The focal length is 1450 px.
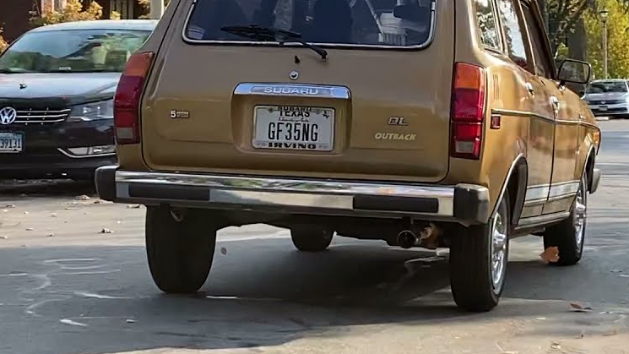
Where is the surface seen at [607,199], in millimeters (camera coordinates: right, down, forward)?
(2914, 227, 14420)

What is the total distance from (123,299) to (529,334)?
2.20m

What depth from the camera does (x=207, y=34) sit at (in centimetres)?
737

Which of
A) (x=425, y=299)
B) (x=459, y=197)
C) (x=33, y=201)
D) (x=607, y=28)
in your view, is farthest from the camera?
(x=607, y=28)

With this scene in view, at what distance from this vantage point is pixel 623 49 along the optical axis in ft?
235

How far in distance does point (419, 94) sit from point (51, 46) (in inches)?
340

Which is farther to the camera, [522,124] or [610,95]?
[610,95]

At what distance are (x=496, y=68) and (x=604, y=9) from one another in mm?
64603

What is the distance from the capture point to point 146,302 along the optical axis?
25.2 feet

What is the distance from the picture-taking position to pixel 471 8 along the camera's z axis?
725 centimetres

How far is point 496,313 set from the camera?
7.64 meters

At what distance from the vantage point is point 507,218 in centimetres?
781

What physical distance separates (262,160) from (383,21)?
920 millimetres

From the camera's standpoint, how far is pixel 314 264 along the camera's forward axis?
31.1 feet

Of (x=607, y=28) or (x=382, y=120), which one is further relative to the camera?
(x=607, y=28)

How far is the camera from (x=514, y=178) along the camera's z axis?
783 cm

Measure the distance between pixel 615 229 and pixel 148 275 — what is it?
4.72 m

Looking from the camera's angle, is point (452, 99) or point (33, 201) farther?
point (33, 201)

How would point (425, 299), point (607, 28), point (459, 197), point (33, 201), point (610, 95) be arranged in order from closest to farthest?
point (459, 197)
point (425, 299)
point (33, 201)
point (610, 95)
point (607, 28)

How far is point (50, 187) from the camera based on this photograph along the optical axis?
1506cm

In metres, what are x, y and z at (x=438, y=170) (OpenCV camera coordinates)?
(0.60, -0.03, 6.97)

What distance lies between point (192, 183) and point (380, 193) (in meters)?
0.95

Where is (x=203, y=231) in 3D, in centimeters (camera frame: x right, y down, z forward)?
(-60, 29, 791)
